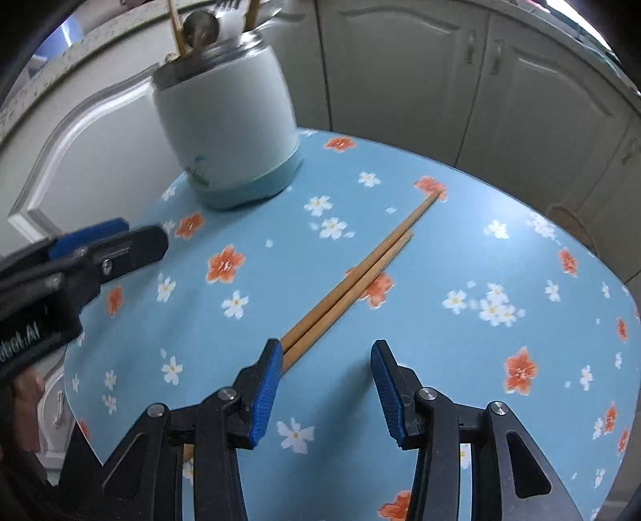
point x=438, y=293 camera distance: 14.1 centimetres.
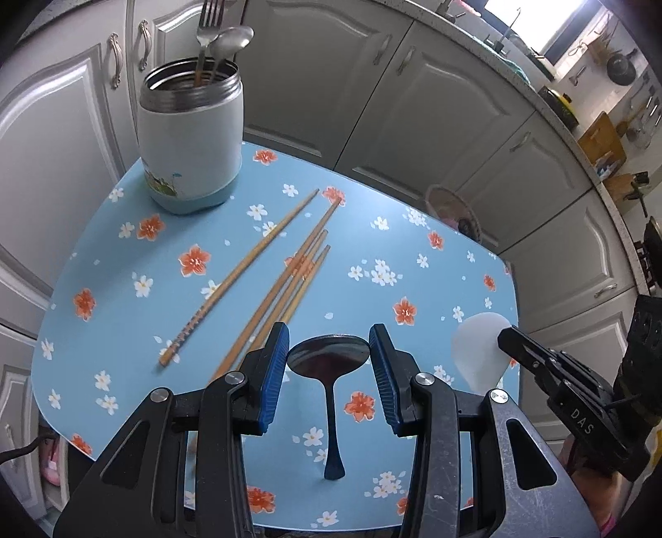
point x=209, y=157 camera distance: 17.8 centimetres.
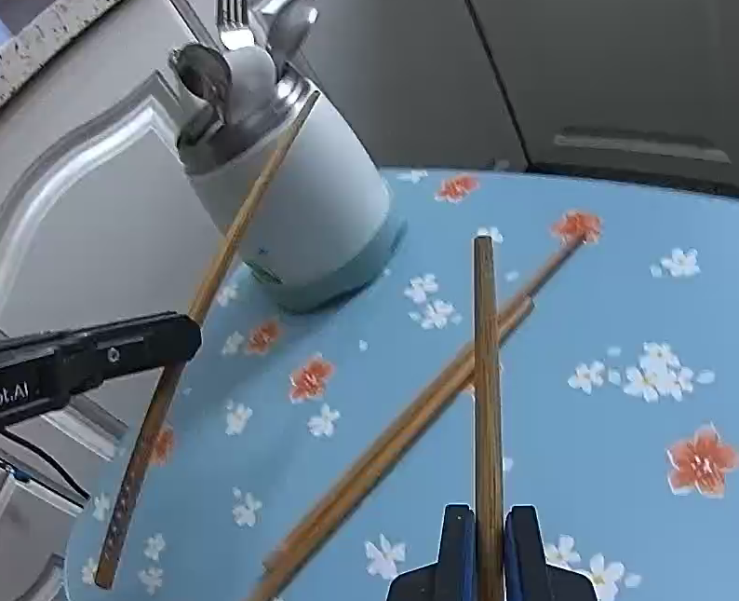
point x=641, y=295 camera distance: 25.7 centimetres.
